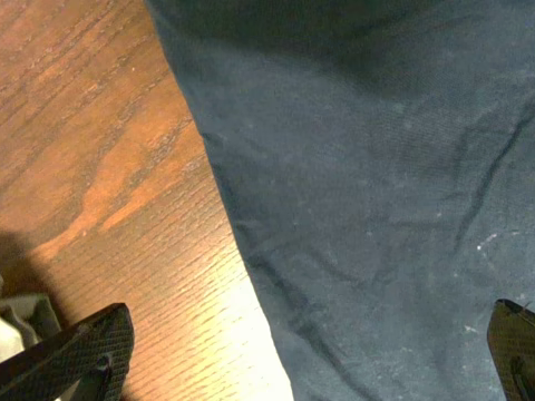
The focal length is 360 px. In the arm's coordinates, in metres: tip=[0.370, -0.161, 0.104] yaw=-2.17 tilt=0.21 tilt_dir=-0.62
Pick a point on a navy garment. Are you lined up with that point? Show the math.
Navy garment: pixel (434, 131)
Going straight down, the gripper lands at: (307, 219)
Offset right in the image ≈ 0.060 m
Offset up in the image ≈ 0.049 m
Image right, in the arm's axes = (cos(yaw), sin(yaw)) = (cos(-2.17), sin(-2.17)) = (-0.564, -0.826)
Image up, in the arm's axes = (-sin(yaw), cos(yaw)) = (0.826, -0.564)
Move = offset right * image right + offset up * image up = 0.060 * (-0.564, -0.826) + 0.049 * (0.826, -0.564) = (0.007, -0.077) m
Target = tip + move = (0.370, -0.161) + (0.007, -0.077) = (0.377, -0.238) m
Length of the move = sqrt(0.007^2 + (-0.077)^2) = 0.077 m
Lined up (within 0.02 m)? 0.077 >= 0.02, so no
